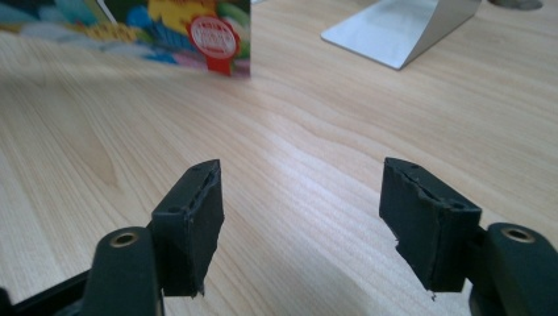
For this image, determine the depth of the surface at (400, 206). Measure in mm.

Roughly 82 mm from the viewpoint.

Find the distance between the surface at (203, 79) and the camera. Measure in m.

0.228 m.

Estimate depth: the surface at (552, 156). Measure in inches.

I'd estimate 6.4 in.

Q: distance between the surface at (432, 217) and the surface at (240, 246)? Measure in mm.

91 mm

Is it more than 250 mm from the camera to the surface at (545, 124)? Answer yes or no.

no

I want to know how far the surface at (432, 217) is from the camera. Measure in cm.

Around 6.8 cm.

